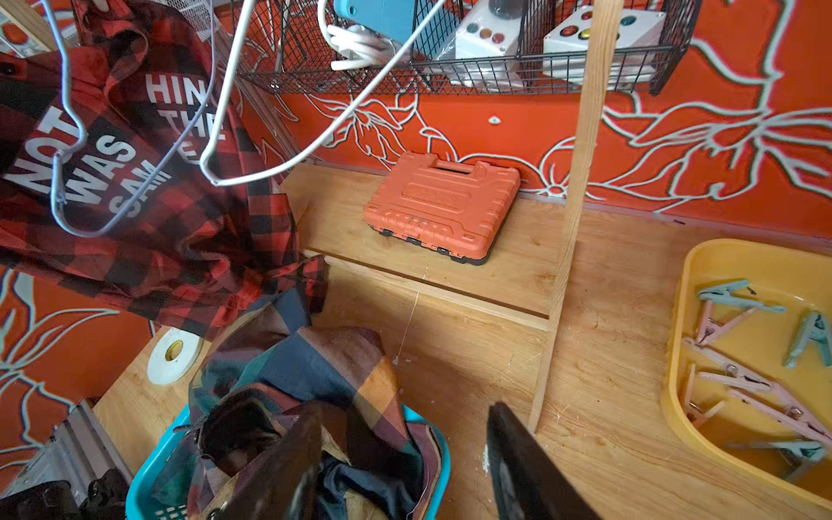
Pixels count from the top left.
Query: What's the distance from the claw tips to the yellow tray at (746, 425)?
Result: 44.1 cm
